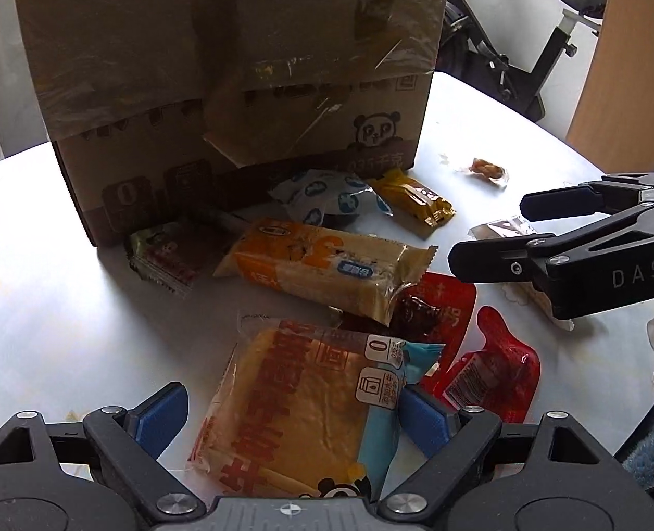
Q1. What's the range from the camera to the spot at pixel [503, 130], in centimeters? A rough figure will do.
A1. roughly 48cm

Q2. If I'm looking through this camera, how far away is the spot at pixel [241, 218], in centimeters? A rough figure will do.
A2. roughly 27cm

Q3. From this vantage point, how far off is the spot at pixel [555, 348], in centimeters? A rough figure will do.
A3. roughly 23cm

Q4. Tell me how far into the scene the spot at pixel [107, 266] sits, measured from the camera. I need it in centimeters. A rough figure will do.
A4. roughly 25cm

